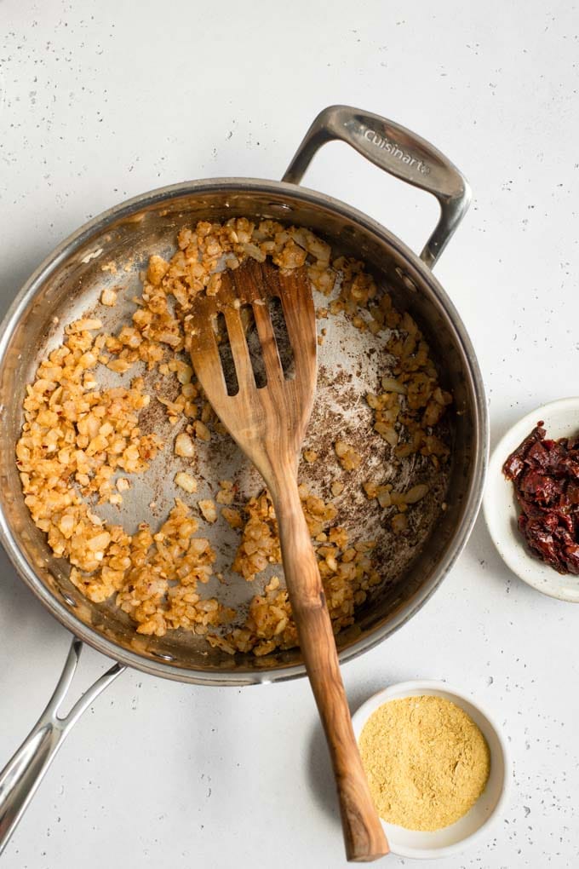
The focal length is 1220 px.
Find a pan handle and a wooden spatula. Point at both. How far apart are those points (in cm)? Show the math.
Pan handle: at (393, 162), depth ≈ 59.5 cm
Wooden spatula: at (277, 465), depth ≈ 63.1 cm
Offset across the image ≈ 15.9 cm
Depth offset = 63.1 - 59.5 = 3.6 cm
Straight-line distance = √(offset across the image² + depth offset²) = √(15.9² + 3.6²) = 16.3 cm
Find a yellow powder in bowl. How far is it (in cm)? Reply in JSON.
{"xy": [424, 762], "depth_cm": 66.7}
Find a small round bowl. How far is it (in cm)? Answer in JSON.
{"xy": [484, 802], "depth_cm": 66.5}
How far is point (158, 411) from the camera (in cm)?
67.1
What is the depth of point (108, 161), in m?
0.672
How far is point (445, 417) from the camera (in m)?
0.664
